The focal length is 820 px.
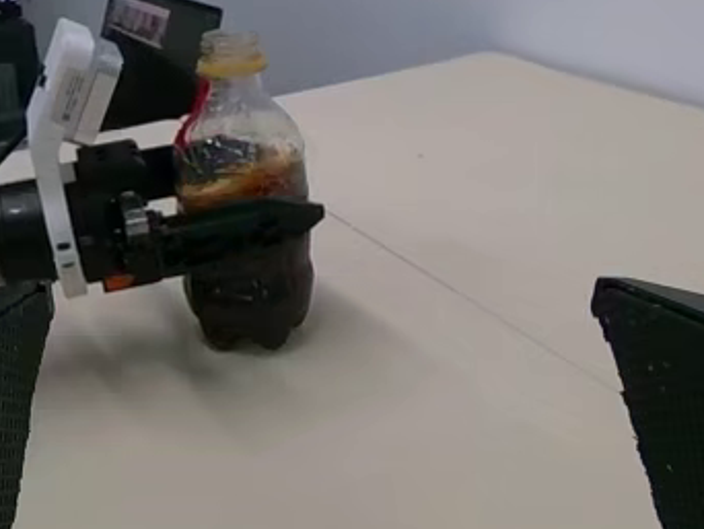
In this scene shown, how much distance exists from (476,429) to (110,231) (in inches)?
6.98

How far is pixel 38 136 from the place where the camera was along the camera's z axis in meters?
0.33

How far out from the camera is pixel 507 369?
1.297 ft

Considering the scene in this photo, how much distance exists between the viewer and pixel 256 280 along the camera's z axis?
382 millimetres

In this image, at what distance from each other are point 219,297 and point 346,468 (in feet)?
0.34

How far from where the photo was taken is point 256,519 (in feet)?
1.00

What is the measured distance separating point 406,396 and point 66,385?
0.16 meters

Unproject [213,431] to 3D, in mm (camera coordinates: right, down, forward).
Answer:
(-60, 72, 348)

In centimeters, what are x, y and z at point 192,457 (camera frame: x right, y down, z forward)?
(-6.6, 8.0, 33.2)

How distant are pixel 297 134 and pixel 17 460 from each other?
1.013 ft

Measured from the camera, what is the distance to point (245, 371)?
386mm

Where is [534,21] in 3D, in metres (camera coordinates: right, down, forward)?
(0.188, -0.255, 0.869)

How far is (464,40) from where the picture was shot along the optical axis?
953mm

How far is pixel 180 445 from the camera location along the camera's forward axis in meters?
0.34

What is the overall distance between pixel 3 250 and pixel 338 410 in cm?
16.2

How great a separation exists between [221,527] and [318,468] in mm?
48

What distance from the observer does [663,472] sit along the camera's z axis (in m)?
0.09

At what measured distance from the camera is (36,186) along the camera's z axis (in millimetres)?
340
